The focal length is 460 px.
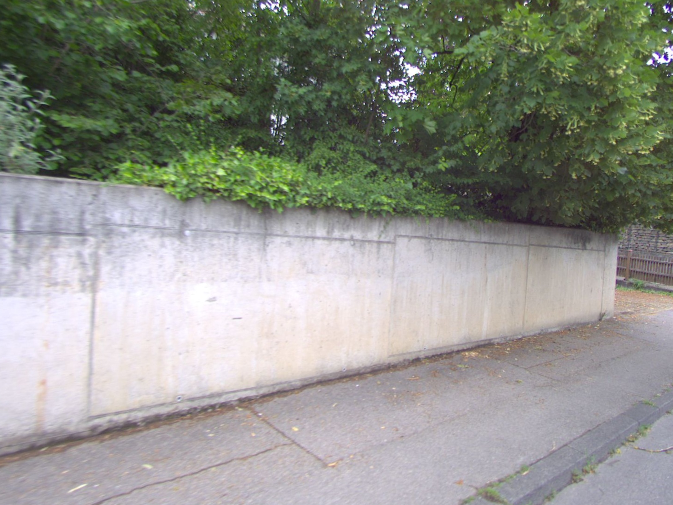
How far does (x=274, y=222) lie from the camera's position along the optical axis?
3788mm

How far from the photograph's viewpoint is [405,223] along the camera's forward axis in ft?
15.6

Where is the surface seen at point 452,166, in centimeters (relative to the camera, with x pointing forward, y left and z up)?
(555, -142, 100)

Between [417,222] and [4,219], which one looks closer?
[4,219]

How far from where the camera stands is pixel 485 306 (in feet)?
18.9

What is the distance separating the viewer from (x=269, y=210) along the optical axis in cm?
377

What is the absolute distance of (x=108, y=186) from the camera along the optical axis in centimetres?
303

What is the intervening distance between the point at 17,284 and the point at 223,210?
1.34 metres

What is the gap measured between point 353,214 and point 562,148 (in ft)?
6.74

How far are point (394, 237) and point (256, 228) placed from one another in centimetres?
157

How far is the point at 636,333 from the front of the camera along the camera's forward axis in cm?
708

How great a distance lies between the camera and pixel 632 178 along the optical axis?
4.76m

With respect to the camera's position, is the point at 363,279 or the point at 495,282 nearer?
the point at 363,279

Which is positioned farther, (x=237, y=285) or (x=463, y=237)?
(x=463, y=237)

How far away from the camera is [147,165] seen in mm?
3269

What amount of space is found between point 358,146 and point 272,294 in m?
2.19

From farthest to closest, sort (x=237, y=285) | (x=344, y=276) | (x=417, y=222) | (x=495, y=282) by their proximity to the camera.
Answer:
(x=495, y=282) > (x=417, y=222) > (x=344, y=276) > (x=237, y=285)

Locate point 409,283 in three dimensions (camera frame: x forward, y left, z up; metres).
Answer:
(4.82, -0.77, -0.31)

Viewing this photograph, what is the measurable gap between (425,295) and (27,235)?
3.61 metres

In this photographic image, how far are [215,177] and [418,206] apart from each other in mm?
2149

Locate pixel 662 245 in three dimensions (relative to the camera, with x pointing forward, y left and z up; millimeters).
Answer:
(16211, -11791, 231)

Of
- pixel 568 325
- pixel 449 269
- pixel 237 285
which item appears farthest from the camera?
pixel 568 325

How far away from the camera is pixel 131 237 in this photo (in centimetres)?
313
